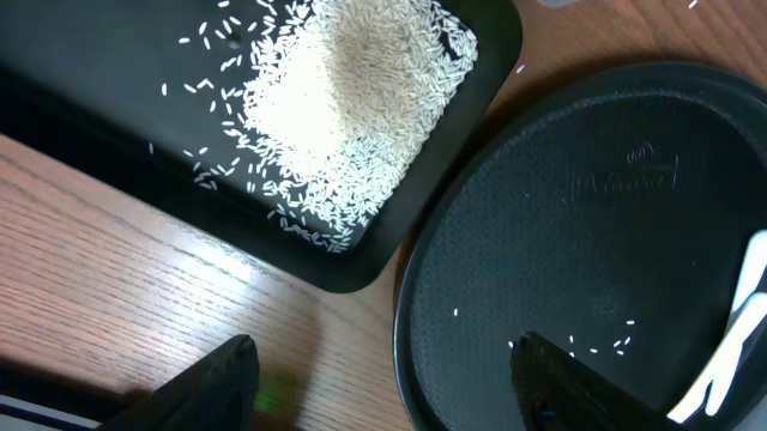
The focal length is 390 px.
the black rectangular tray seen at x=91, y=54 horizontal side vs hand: left
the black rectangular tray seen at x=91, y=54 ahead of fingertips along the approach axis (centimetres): 15.3
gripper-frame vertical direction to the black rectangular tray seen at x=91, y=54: up
